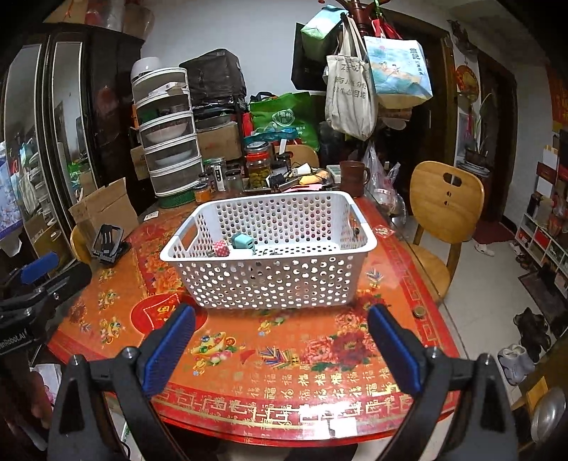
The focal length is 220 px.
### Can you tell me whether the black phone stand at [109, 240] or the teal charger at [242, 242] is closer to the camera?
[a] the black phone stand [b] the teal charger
b

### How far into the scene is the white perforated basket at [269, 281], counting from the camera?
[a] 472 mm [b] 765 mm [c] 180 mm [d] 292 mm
d

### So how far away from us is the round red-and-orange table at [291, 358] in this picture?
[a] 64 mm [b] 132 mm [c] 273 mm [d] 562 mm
c

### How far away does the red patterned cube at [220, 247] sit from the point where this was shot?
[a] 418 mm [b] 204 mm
a

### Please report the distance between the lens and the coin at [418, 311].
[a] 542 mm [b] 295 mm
b

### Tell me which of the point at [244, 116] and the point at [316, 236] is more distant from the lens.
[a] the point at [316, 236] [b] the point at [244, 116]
b

